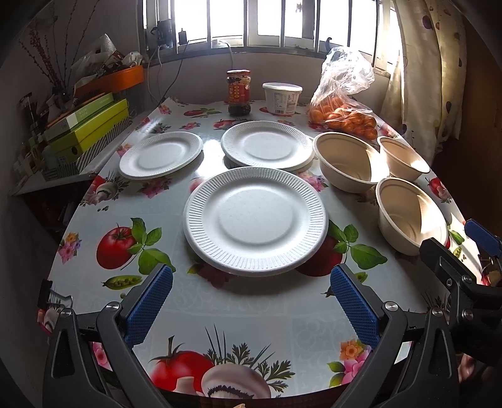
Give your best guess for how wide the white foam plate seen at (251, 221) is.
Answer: Roughly 6.7 in.
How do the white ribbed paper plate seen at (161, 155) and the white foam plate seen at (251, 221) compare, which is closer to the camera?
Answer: The white foam plate.
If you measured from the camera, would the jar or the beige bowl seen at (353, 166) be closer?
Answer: The beige bowl.
